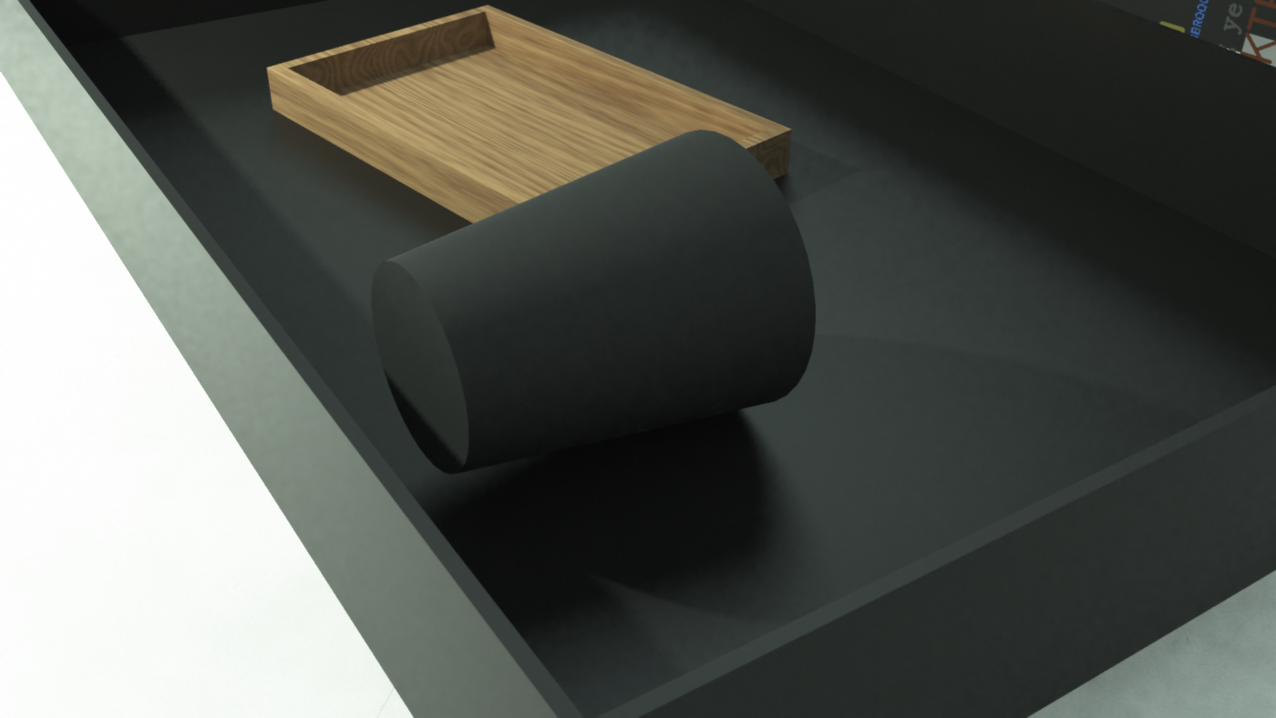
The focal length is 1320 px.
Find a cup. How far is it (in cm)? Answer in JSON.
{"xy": [600, 309], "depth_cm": 36.6}
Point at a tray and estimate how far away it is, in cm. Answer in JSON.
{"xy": [499, 109], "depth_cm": 63.9}
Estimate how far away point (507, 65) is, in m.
0.686
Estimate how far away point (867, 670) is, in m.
0.281
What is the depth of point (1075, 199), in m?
0.577
